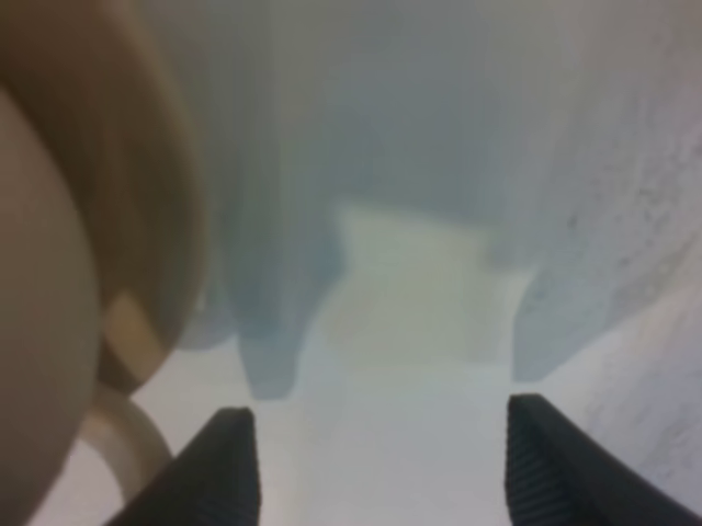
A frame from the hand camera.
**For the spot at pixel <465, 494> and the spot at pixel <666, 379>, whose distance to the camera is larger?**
The spot at pixel <465, 494>

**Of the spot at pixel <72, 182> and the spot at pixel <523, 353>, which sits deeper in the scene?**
The spot at pixel <523, 353>

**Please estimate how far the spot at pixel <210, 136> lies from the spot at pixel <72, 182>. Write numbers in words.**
Two centimetres

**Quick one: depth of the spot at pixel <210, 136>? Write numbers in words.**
Ten centimetres

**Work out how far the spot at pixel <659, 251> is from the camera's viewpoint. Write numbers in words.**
Eleven centimetres

